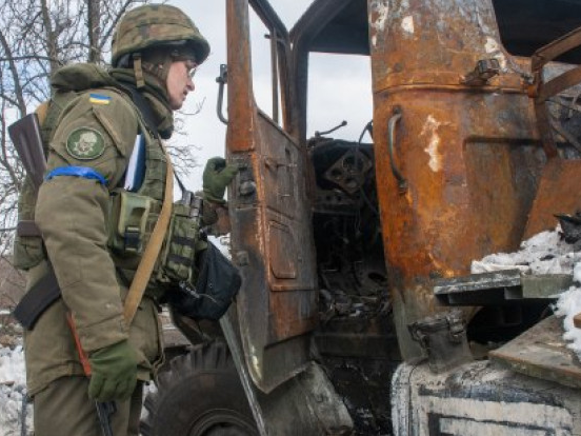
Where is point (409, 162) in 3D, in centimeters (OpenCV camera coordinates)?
(46, -21, 259)

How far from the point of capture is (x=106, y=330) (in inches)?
70.5

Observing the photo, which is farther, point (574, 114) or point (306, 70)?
point (306, 70)

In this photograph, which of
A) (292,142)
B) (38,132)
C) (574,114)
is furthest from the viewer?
(292,142)

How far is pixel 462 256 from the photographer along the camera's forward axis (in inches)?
98.1

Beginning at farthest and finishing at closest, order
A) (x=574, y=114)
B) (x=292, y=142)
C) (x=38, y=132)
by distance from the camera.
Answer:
1. (x=292, y=142)
2. (x=574, y=114)
3. (x=38, y=132)

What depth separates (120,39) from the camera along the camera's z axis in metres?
2.46

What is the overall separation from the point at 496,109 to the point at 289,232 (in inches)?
41.4

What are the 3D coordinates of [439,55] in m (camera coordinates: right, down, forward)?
(0.60, -0.66, 2.71)

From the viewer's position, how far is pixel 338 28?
13.4ft

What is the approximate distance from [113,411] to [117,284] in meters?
0.41

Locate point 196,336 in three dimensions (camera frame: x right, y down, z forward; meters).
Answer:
(-0.51, 0.65, 3.50)

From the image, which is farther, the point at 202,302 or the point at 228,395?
the point at 228,395

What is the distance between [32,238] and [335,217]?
2.20m

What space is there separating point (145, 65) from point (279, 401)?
157cm

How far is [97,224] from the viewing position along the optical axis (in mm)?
1888

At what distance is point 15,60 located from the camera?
6.32 m

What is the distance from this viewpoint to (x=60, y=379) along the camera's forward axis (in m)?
1.97

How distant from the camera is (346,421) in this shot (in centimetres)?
312

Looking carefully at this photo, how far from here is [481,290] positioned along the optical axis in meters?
2.02

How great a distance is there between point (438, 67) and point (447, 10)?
0.93 ft

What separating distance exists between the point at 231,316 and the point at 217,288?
42 cm

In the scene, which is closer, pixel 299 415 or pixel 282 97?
pixel 299 415
